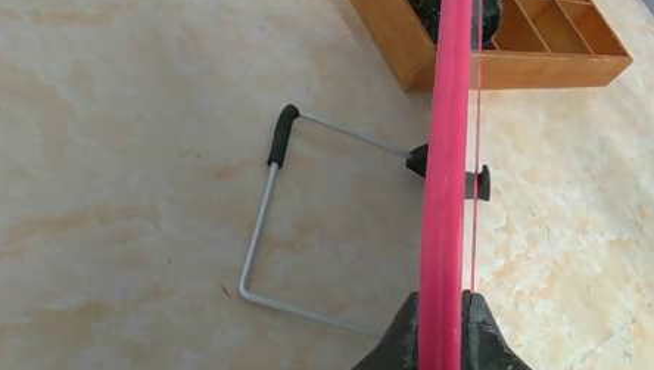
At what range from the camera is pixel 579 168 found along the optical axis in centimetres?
61.3

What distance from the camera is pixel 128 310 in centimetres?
33.6

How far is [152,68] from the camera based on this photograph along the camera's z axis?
0.436 meters

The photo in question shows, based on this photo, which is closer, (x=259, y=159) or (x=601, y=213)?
(x=259, y=159)

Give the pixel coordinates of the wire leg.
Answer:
(259,223)

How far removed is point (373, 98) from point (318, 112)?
0.202 ft

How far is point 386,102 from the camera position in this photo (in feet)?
1.730

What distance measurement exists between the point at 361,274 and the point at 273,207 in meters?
0.071

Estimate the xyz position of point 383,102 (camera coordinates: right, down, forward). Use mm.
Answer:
(47, -67, 524)

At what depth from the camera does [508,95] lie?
24.68 inches

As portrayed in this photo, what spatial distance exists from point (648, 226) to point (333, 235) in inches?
14.96

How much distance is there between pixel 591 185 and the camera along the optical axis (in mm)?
606

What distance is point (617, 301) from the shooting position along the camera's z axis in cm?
52.1

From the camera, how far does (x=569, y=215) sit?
55.7 cm

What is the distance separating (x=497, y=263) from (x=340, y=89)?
183 mm

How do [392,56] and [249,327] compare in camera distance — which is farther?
[392,56]

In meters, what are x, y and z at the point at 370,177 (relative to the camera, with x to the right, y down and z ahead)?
(0.033, -0.005, 0.468)

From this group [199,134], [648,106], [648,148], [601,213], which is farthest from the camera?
[648,106]
